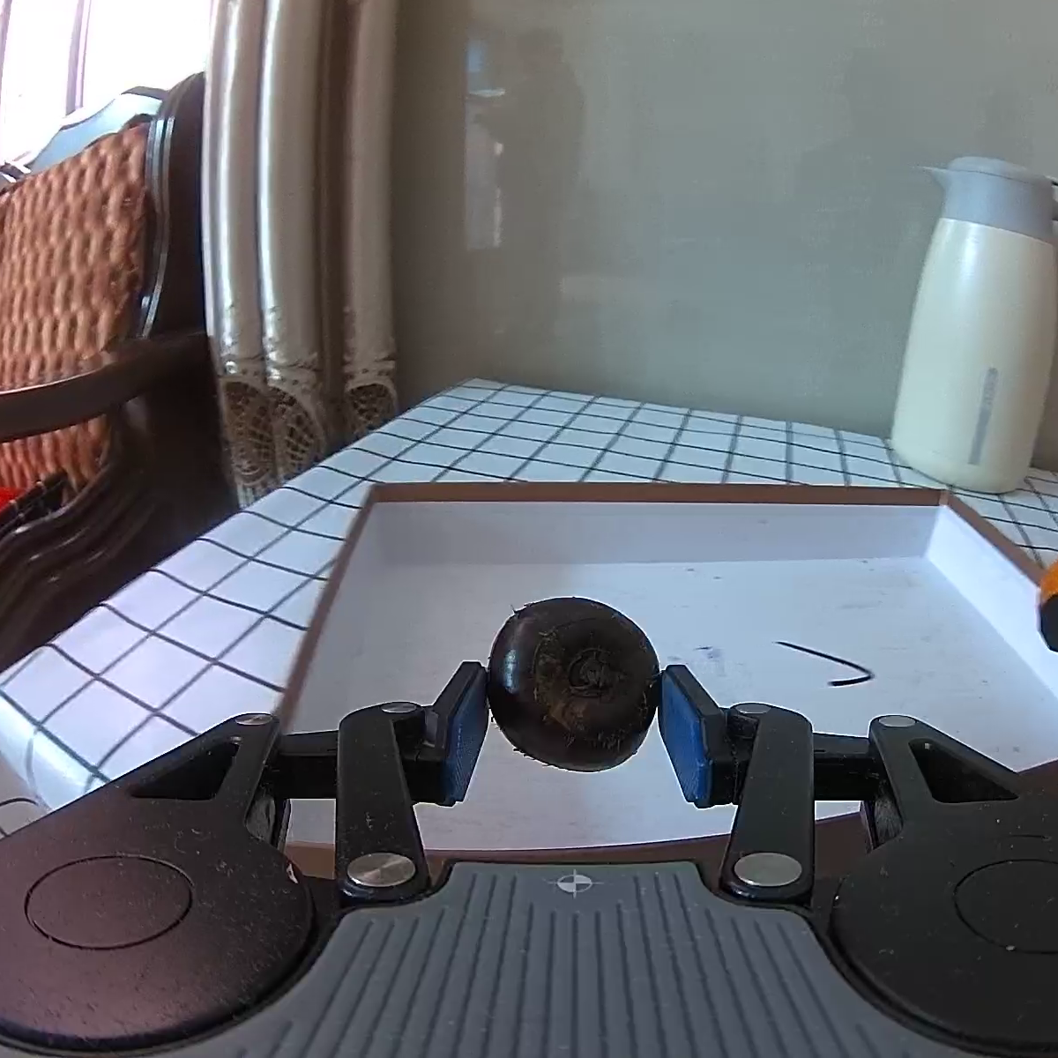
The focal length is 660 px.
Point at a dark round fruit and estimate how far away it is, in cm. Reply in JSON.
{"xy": [573, 669], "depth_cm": 13.9}
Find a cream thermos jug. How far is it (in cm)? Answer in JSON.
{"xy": [979, 347], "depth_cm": 43.4}
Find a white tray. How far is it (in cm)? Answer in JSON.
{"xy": [901, 582], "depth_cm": 34.9}
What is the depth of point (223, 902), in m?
0.050
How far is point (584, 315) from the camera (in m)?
0.657
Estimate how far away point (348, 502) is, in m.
0.414
